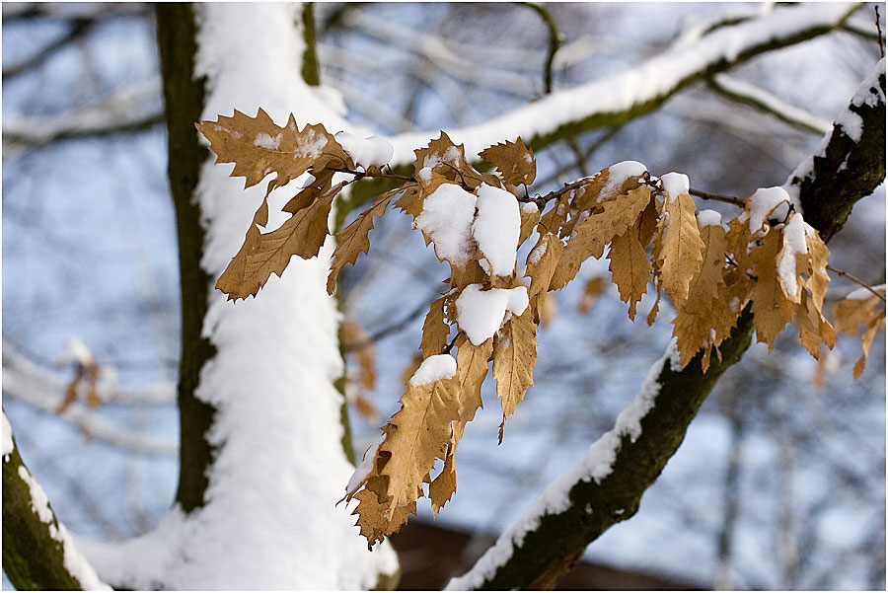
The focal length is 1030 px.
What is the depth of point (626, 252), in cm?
62.4
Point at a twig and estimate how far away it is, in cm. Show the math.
Location: (718, 197)
Opposite edges: (691, 191), (745, 204)
Span in pixels = sqrt((745 - 691)^2 + (204 - 191)^2) = 56 px
Real span: about 4.0 cm
Depth = focal length * real span / span in pixels = 1030 * 4.0 / 56 = 73.6 cm
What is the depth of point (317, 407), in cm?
101.5
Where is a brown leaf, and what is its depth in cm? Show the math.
Location: (272, 148)
Opposite edges: (197, 128), (349, 158)
Span in pixels = sqrt((349 - 197)^2 + (158 - 128)^2) = 155 px
Real span: about 8.6 cm
Depth = focal length * real span / span in pixels = 1030 * 8.6 / 155 = 57.1 cm
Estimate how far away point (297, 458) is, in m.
0.978
